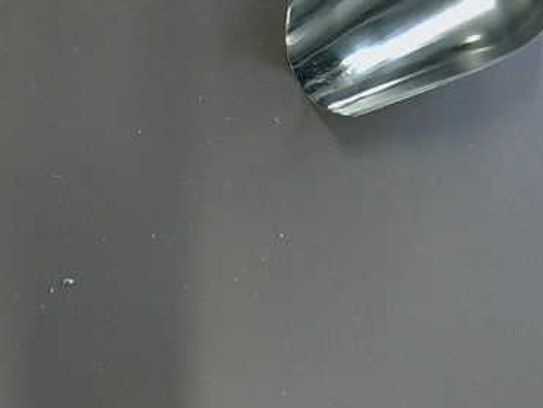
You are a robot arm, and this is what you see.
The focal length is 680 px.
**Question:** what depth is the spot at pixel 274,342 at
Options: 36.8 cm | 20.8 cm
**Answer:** 36.8 cm

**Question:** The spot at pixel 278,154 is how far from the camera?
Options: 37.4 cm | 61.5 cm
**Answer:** 37.4 cm

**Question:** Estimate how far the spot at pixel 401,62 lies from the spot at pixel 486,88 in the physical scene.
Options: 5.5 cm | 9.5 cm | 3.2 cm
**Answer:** 5.5 cm

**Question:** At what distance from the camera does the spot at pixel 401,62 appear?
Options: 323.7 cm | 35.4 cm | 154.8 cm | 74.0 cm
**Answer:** 35.4 cm

